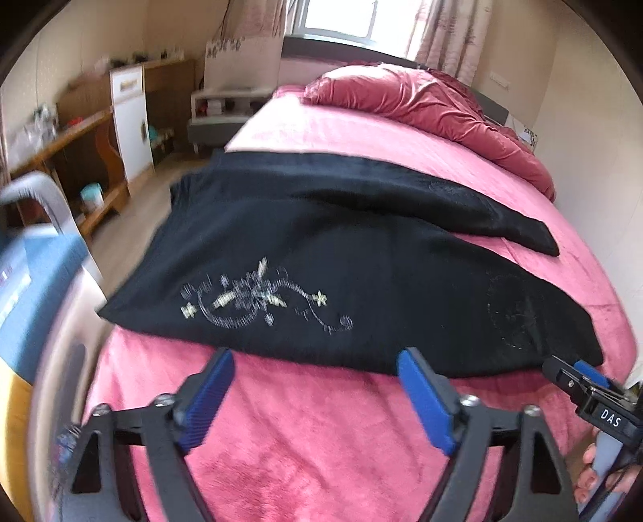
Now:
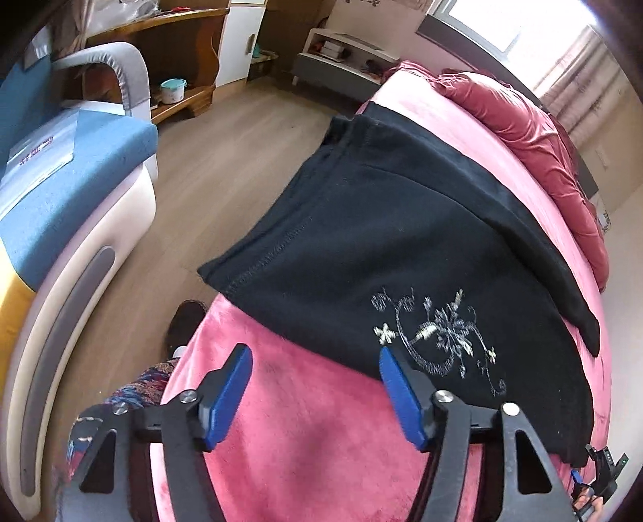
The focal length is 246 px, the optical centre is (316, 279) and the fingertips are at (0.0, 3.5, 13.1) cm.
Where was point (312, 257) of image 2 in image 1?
[148, 282]
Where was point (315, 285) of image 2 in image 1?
[149, 297]
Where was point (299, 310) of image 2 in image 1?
[141, 314]
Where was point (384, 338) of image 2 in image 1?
[189, 313]
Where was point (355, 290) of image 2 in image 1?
[170, 291]
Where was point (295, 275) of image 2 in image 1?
[140, 295]
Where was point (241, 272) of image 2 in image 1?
[116, 304]
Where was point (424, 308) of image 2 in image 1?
[221, 283]
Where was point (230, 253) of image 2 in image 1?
[110, 297]
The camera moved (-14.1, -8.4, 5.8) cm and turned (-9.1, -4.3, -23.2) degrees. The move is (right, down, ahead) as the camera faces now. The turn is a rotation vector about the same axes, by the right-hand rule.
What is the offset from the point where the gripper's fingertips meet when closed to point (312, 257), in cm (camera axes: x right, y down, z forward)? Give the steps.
Match in image 1: (148, 282)
Lens distortion: too large to triangulate
Depth ≈ 16.5 cm
Right of the camera = (x - centre x) × depth / focal length = (312 - 316) × 16.5 / 246 = -0.3 cm
Down from the camera = (y - centre y) × depth / focal length = (257 - 279) × 16.5 / 246 = -1.5 cm
From the fingertips = (right, down, depth) - fingertips = (-0.3, -1.5, 16.5) - (0.0, 3.5, 13.1) = (-0.3, -5.0, 3.4) cm
Between the fingers? no
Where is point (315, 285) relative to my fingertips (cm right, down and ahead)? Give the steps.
Match in image 1: (149, 297)
Lens distortion: too large to triangulate
Depth ≈ 15.7 cm
Right of the camera = (x - centre x) × depth / focal length = (315 - 316) × 15.7 / 246 = -0.1 cm
Down from the camera = (y - centre y) × depth / focal length = (285 - 279) × 15.7 / 246 = 0.4 cm
From the fingertips = (right, down, depth) - fingertips = (-0.1, 0.4, 15.7) - (0.0, 3.5, 13.1) = (-0.1, -3.1, 2.6) cm
Between the fingers? no
